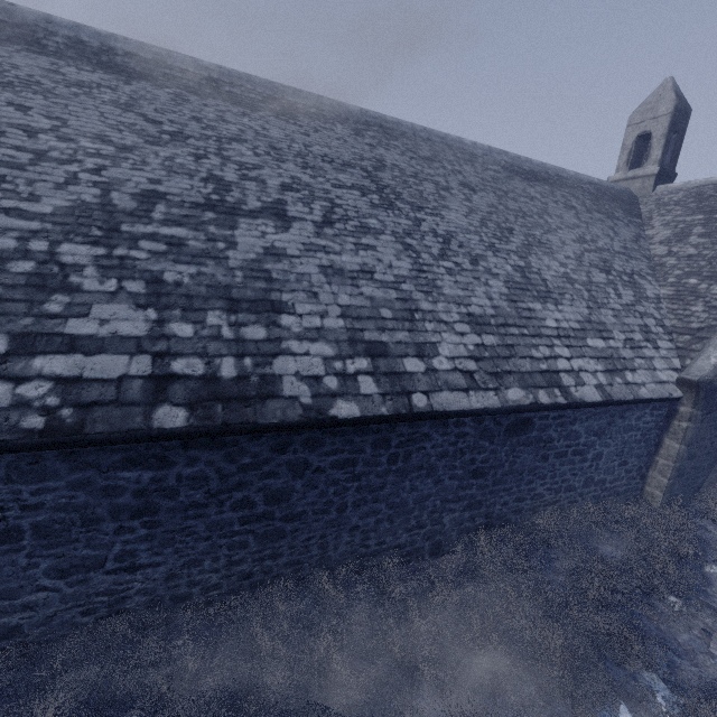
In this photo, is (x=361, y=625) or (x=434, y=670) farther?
(x=361, y=625)

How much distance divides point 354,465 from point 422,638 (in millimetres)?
2303

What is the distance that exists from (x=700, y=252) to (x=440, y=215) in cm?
831

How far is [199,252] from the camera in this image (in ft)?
17.4

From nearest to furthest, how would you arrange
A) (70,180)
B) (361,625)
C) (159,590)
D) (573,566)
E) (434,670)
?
(434,670)
(159,590)
(361,625)
(70,180)
(573,566)

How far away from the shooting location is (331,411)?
15.1 ft

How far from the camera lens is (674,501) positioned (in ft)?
27.4

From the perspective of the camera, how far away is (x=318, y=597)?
5031 mm

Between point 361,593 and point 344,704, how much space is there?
1483 millimetres

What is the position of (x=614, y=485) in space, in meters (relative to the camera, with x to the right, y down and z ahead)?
(5.68, 2.82, 7.95)

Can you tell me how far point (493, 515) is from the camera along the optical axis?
660cm

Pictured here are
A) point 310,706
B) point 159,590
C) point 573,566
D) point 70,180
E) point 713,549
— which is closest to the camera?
point 310,706

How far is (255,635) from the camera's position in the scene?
173 inches

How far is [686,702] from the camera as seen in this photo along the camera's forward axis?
13.5 feet

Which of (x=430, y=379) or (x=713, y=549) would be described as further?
(x=713, y=549)

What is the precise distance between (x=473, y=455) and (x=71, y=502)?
5.43 m

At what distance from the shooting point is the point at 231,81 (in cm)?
855

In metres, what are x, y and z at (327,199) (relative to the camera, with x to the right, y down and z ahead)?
(-0.62, -3.17, 7.18)

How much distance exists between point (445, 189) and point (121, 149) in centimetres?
701

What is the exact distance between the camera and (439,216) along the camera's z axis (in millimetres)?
8258

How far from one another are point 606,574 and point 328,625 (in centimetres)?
482

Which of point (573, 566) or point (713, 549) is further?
point (713, 549)

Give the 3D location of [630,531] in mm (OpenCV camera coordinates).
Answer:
(5151, 3282, 6797)
